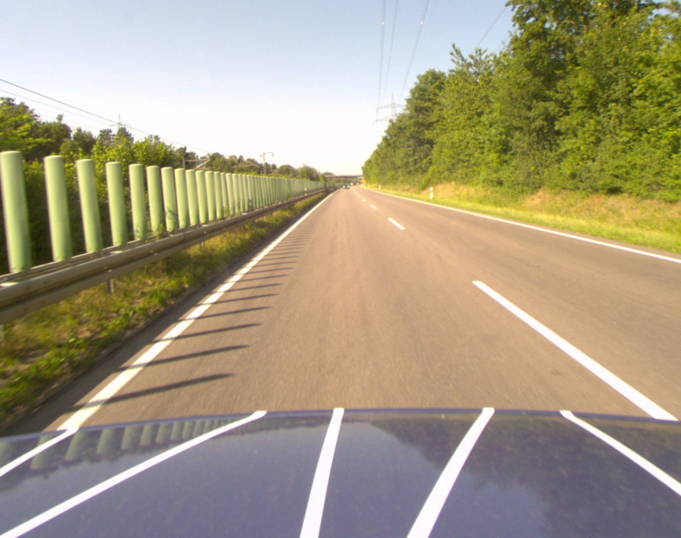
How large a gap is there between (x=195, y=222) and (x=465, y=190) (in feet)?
92.8

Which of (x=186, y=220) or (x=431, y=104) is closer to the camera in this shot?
(x=186, y=220)

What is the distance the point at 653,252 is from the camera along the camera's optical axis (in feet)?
30.3

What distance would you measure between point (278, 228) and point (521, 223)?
8714 millimetres

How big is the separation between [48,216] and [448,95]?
41422mm

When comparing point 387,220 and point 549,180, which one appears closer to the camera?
point 387,220

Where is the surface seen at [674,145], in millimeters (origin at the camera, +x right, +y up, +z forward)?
(10562, 3896, 13529)

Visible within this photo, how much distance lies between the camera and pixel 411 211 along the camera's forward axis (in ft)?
75.5

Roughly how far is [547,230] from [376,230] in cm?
532

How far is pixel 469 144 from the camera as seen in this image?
3254cm

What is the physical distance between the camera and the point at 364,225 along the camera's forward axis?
16922 millimetres

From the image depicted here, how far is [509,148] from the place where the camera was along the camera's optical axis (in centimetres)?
2697

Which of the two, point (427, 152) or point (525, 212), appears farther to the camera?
point (427, 152)

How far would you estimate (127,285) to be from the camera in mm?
7080

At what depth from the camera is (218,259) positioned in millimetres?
9615

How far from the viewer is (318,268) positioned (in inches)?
356

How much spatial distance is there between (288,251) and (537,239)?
6609 mm

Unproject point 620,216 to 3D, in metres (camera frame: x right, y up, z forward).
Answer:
(9.09, 1.73, 14.29)

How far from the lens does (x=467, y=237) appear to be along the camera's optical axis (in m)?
12.7

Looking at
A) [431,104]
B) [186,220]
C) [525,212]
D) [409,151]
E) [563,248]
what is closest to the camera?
[186,220]

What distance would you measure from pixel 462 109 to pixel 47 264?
36325 mm

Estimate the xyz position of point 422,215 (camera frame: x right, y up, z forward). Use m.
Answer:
(3.85, 2.55, 20.55)

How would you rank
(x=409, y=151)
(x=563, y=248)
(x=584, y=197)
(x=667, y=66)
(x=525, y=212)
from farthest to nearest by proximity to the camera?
(x=409, y=151) → (x=525, y=212) → (x=584, y=197) → (x=667, y=66) → (x=563, y=248)
